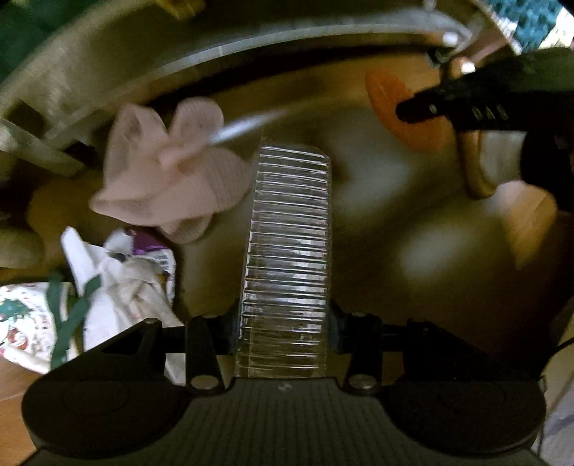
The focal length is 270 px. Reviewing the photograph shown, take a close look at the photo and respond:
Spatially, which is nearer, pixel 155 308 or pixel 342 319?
pixel 342 319

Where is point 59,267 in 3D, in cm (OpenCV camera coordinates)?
(-26.6, 3.5, 23.6)

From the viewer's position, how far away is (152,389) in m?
0.05

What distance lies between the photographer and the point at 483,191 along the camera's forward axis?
13.15 inches

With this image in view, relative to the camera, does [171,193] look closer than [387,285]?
Yes

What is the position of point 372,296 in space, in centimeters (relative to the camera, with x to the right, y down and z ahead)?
(10.6, 6.9, 30.4)

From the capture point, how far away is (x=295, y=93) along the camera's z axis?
27.8 cm

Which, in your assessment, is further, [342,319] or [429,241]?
[429,241]

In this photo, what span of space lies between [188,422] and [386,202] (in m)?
0.31

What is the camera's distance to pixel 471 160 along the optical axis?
1.067ft

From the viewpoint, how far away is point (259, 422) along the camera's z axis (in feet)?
0.15

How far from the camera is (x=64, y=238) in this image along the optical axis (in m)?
0.22

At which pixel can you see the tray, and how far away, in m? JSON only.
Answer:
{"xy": [288, 251], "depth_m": 0.135}

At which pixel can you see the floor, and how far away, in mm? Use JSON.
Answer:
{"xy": [394, 222], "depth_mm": 307}

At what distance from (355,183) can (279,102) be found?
4.99 inches

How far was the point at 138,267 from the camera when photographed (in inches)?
9.00

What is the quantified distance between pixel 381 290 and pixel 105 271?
30.7 centimetres

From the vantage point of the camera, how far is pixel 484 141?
0.30 m

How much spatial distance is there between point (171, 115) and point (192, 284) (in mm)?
187
